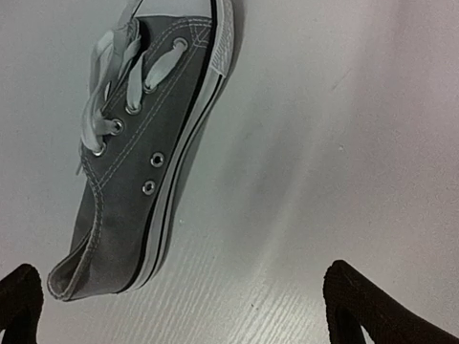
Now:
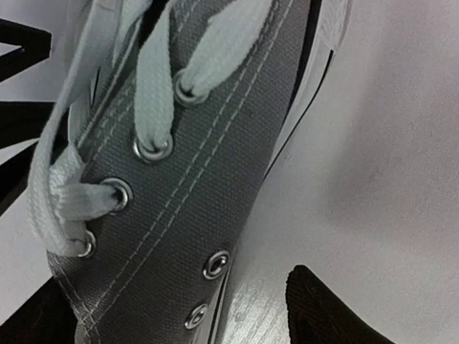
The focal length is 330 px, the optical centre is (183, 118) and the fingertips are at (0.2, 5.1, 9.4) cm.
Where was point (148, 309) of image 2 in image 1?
[125, 180]
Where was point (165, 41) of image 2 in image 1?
[140, 67]
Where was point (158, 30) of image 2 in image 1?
[138, 63]
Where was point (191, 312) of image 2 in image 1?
[145, 183]
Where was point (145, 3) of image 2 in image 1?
[134, 53]
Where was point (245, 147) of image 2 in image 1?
[170, 109]
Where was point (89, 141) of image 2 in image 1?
[107, 108]
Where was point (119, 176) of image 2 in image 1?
[119, 118]
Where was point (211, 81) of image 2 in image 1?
[156, 82]
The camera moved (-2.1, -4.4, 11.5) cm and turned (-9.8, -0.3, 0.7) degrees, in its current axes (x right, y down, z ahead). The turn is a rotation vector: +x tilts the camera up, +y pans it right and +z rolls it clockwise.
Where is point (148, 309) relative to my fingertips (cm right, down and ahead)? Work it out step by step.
Same point in image 1: (125, 180)
Lens distortion: too large to triangulate
Depth by eye: about 7.9 cm
Right of the camera: about -1.0 cm
Down from the camera: about 5.2 cm
Offset = (right, down, depth) - fingertips = (-1.0, 5.2, 7.9) - (0.2, 5.1, 9.4) = (-1.2, 0.1, -1.5) cm
Between the fingers? yes
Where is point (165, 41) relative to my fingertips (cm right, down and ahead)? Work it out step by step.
Same point in image 1: (140, 67)
Lens distortion: too large to triangulate
Depth by eye: about 8.0 cm
Right of the camera = (x - centre x) * depth / focal length = (165 - 183) * 8.0 / 330 = -0.4 cm
Down from the camera = (y - centre y) * depth / focal length = (41 - 118) * 8.0 / 330 = -1.9 cm
Offset = (right, down, depth) - fingertips = (-0.4, -1.9, 8.0) - (0.2, 5.1, 9.4) = (-0.6, -7.0, -1.4) cm
Between the fingers? no
